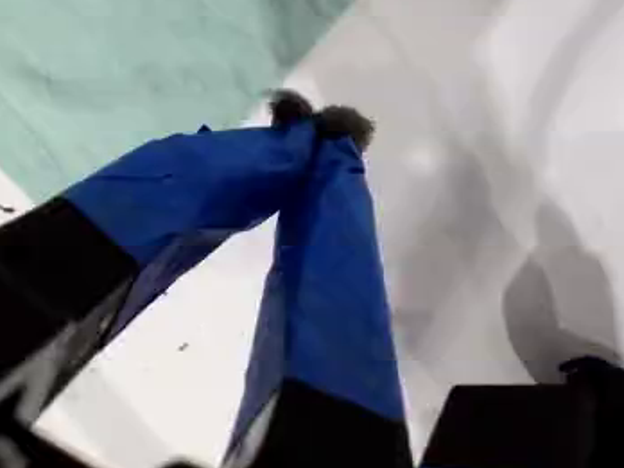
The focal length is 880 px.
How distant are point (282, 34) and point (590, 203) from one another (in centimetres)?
11.3

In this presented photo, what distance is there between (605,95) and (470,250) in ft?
0.22

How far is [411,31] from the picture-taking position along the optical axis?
278 millimetres

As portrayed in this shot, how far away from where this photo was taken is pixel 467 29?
271mm

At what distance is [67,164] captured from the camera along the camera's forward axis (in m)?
0.34

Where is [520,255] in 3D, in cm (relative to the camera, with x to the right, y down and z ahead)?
(6.9, 0.7, 29.2)

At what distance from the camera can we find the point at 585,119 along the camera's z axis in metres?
0.27

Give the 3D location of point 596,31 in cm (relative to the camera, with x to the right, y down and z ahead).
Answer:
(8.2, -5.8, 25.3)

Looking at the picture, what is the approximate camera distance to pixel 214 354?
35.2 cm

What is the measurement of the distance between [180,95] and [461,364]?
139 mm

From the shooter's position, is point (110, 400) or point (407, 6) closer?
point (407, 6)

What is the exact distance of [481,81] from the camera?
27.5 cm

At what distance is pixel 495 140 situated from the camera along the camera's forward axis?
28.1cm

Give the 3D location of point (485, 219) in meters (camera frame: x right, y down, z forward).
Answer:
(0.057, -0.005, 0.292)

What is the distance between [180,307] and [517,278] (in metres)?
0.13

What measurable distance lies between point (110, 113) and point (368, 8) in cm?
10.9

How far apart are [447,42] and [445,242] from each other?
6.8 cm

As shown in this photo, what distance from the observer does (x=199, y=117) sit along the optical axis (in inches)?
12.36

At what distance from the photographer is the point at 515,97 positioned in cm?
27.3
